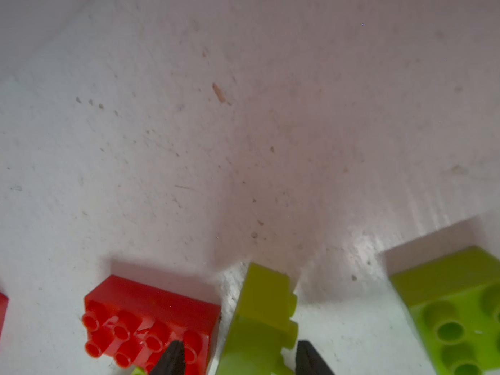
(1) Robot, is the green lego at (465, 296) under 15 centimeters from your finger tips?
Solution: yes
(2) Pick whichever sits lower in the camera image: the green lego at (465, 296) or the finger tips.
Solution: the finger tips
